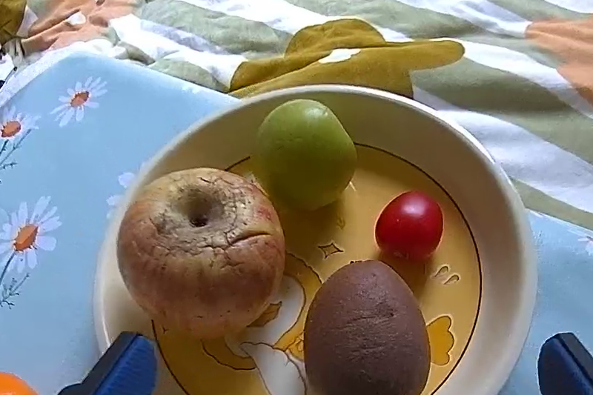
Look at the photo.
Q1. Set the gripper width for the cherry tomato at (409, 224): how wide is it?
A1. 1.2 inches

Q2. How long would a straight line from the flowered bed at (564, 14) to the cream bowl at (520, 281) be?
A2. 25.2 inches

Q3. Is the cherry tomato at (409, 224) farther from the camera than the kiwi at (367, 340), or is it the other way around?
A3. the cherry tomato

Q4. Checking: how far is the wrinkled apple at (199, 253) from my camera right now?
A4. 6.2 inches

